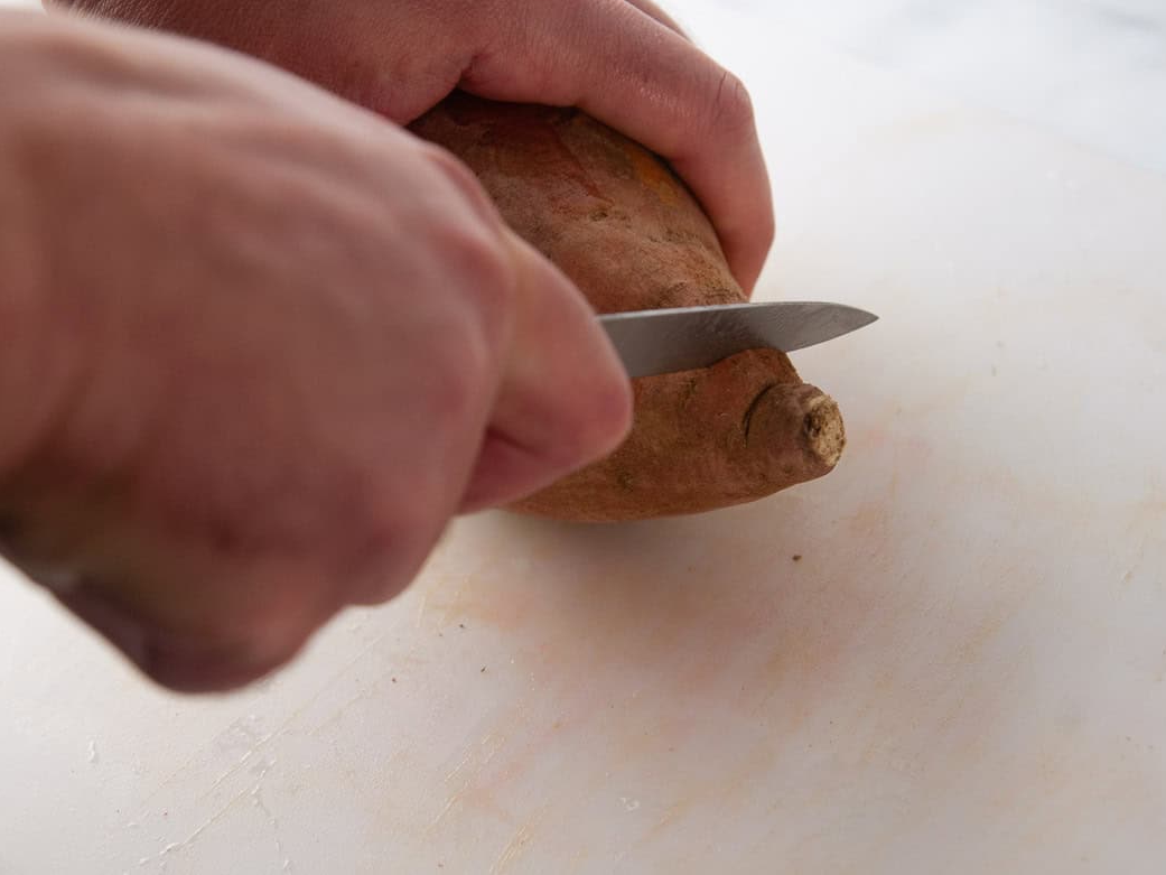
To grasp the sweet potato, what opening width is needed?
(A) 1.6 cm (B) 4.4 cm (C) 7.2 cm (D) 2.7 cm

C

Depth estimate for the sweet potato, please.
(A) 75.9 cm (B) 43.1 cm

B

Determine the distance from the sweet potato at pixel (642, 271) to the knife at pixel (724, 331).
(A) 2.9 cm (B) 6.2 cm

A

